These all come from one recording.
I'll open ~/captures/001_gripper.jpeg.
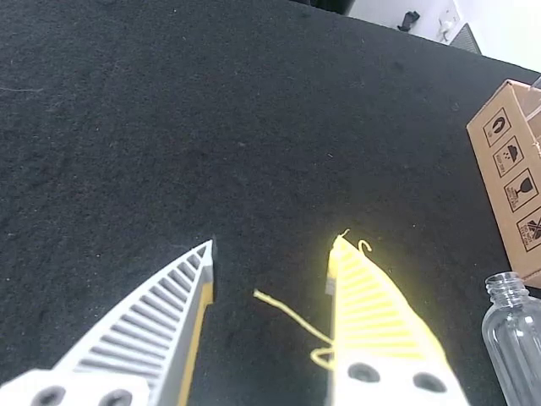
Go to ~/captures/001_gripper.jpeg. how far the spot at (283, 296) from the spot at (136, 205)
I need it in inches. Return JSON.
{"value_in": 3.8}
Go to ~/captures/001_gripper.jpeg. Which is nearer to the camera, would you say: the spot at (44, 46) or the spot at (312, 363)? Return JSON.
{"value": "spot at (312, 363)"}
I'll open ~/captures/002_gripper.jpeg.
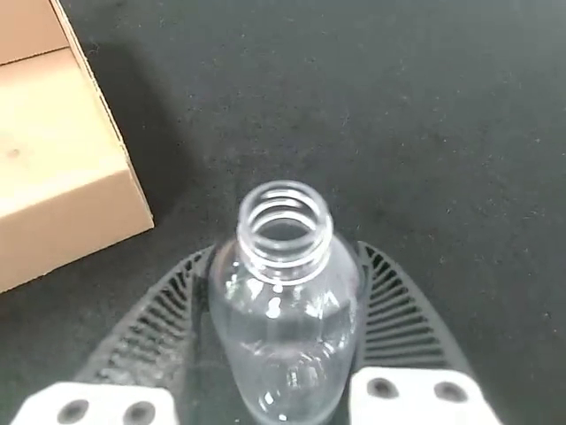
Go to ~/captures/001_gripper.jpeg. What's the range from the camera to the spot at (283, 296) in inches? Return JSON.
{"value_in": 8.1}
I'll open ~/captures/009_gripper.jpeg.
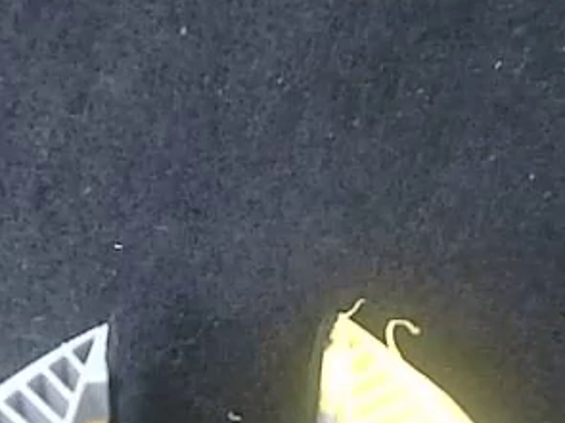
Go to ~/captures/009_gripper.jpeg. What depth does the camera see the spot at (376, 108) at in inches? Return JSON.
{"value_in": 5.4}
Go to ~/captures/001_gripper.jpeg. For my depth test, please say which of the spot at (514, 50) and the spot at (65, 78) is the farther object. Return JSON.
{"value": "spot at (514, 50)"}
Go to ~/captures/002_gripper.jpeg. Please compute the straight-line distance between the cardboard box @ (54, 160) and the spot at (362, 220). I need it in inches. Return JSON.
{"value_in": 6.5}
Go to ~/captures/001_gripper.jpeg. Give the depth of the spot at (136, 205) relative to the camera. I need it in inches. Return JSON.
{"value_in": 8.6}
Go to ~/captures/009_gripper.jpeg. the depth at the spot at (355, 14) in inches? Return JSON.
{"value_in": 5.4}
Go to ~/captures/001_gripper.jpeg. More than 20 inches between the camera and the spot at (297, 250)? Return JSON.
{"value": false}
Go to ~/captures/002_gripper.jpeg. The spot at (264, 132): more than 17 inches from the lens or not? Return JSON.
{"value": false}
